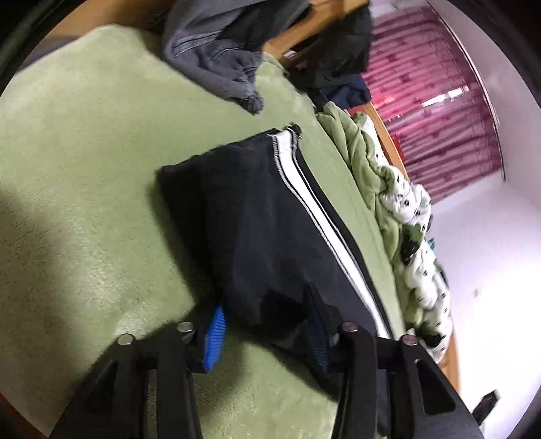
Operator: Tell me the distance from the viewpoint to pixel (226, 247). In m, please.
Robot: 0.100
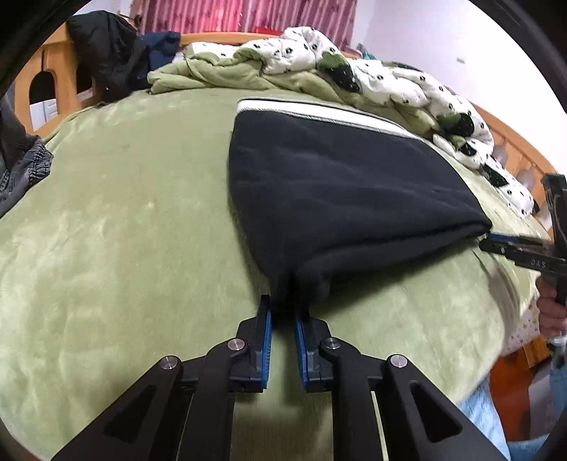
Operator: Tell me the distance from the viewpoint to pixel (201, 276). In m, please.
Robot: 0.124
